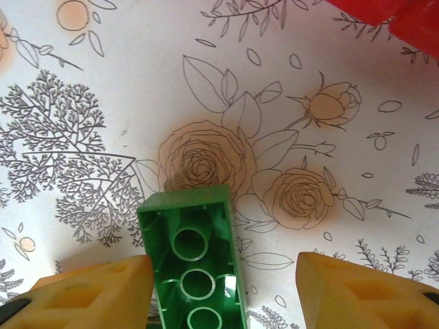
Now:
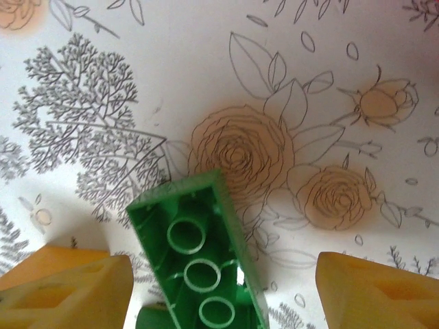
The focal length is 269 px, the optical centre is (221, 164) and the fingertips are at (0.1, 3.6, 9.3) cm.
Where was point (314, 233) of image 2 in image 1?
[285, 234]
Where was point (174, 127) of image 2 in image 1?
[141, 147]
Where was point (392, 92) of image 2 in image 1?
[337, 95]
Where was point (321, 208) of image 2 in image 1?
[288, 209]
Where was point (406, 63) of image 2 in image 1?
[345, 67]
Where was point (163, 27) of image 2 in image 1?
[121, 56]
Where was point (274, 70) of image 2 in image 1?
[227, 85]
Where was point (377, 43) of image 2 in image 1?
[316, 52]
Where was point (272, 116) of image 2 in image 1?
[230, 127]
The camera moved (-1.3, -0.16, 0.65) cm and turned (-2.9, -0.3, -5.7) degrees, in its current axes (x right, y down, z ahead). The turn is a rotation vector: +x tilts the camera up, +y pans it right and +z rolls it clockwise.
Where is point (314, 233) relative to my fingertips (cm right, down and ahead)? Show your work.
Same point in image 1: (285, 234)
Lens distortion: small
With the camera's turn undone = (285, 234) rotated by (2.9, 0.3, 5.7) degrees = (279, 226)
Disparity in x = 279 - 314 = -35 px
Pixels from centre = 279 - 221 = 58 px
Depth = (focal length * move right - pixels from centre * move ahead) / disparity = (269 * (-1.3) - 58 * 0.65) / (-35) = (-349.7 - 37.7) / (-35) = -387.4 / (-35) = 11.1 cm
Right of the camera = (x - centre x) * depth / focal length = (314 - 221) * 11.1 / 269 = 3.8 cm
Down from the camera = (y - centre y) * depth / focal length = (233 - 164) * 11.1 / 269 = 2.8 cm
Offset = (right, down, depth) - fingertips = (3.8, 2.8, 11.1) - (0.1, 3.6, 9.3) = (3.7, -0.8, 1.8) cm
Is that point where the fingertips would close? no
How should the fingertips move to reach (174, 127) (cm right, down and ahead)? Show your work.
Same point in image 1: (141, 147)
Lens distortion: small
With the camera's turn undone = (141, 147) rotated by (2.9, 0.3, 5.7) degrees = (145, 125)
Disparity in x = 145 - 174 = -29 px
Pixels from centre = 145 - 221 = -76 px
Depth = (focal length * move right - pixels from centre * move ahead) / disparity = (269 * (-1.3) - (-76) * 0.65) / (-29) = (-349.7 - (-49.4)) / (-29) = -300.3 / (-29) = 10.4 cm
Right of the camera = (x - centre x) * depth / focal length = (174 - 221) * 10.4 / 269 = -1.8 cm
Down from the camera = (y - centre y) * depth / focal length = (127 - 164) * 10.4 / 269 = -1.4 cm
Offset = (right, down, depth) - fingertips = (-1.8, -1.4, 10.4) - (0.1, 3.6, 9.3) = (-1.9, -5.0, 1.1) cm
Is that point where the fingertips would close? no
